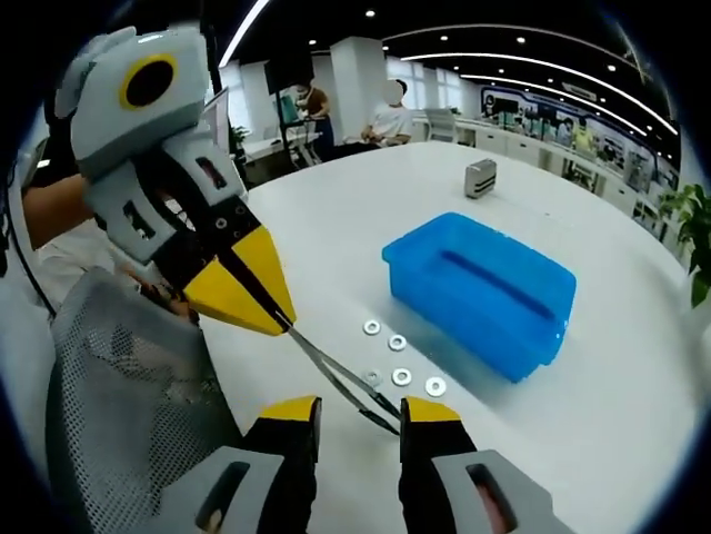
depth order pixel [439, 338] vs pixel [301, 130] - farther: pixel [301, 130]
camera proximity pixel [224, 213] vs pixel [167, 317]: pixel [224, 213]
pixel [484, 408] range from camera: 0.14 metres
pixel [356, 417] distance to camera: 0.15 metres
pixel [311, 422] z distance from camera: 0.08 metres
